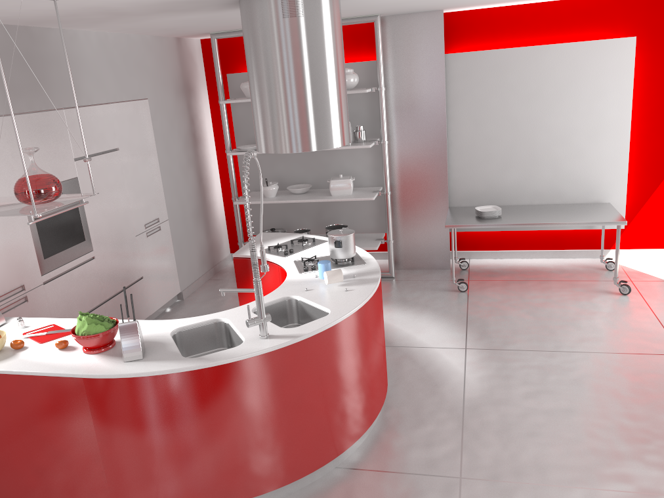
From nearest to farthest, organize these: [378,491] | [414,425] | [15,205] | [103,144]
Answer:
1. [15,205]
2. [378,491]
3. [414,425]
4. [103,144]

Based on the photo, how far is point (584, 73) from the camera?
17.8 feet

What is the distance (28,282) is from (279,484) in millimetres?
2281

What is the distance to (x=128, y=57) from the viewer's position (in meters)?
5.15

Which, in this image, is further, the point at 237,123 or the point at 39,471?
the point at 237,123

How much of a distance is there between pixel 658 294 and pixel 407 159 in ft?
8.64

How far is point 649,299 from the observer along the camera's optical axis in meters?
5.07

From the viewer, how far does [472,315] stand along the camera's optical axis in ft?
16.6

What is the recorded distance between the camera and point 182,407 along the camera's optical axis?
2728 millimetres

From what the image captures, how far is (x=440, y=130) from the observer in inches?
229

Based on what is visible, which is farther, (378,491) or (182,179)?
(182,179)

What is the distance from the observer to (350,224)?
6417mm

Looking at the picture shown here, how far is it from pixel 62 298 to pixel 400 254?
3412 millimetres

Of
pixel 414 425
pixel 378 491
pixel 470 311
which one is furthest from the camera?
pixel 470 311

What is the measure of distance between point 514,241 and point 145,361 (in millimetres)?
4642

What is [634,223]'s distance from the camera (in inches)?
237

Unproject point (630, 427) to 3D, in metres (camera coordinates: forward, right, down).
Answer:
(3.39, 1.74, 1.04)

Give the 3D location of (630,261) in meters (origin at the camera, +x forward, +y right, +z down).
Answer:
(6.01, 3.09, 0.13)

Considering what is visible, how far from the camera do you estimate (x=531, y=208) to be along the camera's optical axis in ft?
18.7

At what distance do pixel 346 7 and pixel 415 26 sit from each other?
4.03ft

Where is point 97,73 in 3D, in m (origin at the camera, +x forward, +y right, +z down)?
(4.73, -1.91, -1.42)

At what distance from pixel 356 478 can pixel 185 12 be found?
3206 mm

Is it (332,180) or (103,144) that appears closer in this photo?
(103,144)
